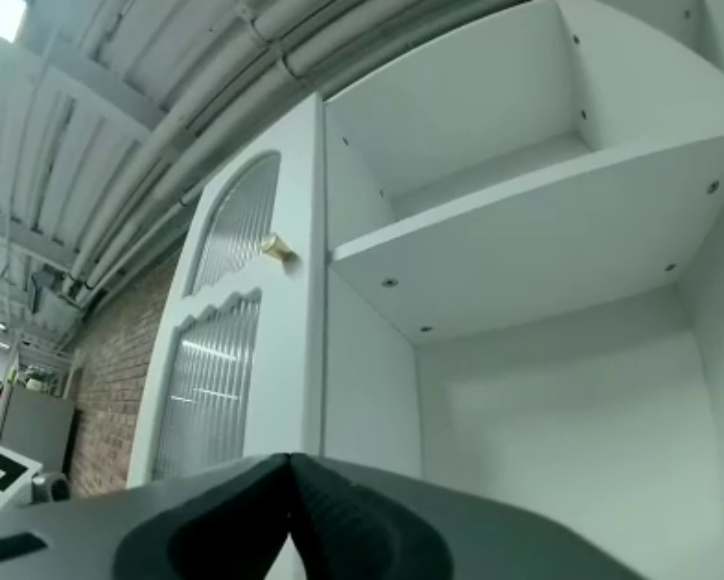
From where the camera sits, does the spot at pixel x=98, y=343 lie nearer than the spot at pixel x=467, y=151? Format: JSON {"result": false}
From where the camera sits, does the spot at pixel x=131, y=312 lie nearer than the spot at pixel x=459, y=291? Format: JSON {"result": false}
From where the camera sits, does the spot at pixel x=264, y=124 lie nearer than the spot at pixel x=478, y=151? Format: JSON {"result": false}
How far away does the spot at pixel x=406, y=297 sit from the point where this was shot, in centimetres? Format: JSON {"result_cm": 29.0}
What's the straight distance from the spot at pixel x=478, y=151 over to the spot at pixel x=406, y=297, in centimetres? Format: JSON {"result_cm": 36.2}
